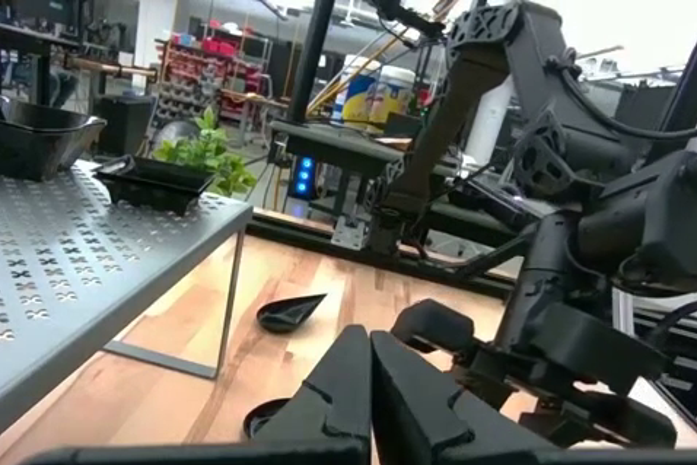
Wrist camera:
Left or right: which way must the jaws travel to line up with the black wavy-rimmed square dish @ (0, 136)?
The black wavy-rimmed square dish @ (0, 136)? left.

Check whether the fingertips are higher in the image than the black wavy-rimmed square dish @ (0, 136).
No.

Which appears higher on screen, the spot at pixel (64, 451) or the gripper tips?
In the frame, the gripper tips appear higher than the spot at pixel (64, 451).

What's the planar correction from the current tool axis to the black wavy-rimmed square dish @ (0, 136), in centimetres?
It's 20.9 cm to the left and 3.3 cm up.

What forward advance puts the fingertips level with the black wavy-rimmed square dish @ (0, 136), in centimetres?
19.4 cm in the pointing direction.

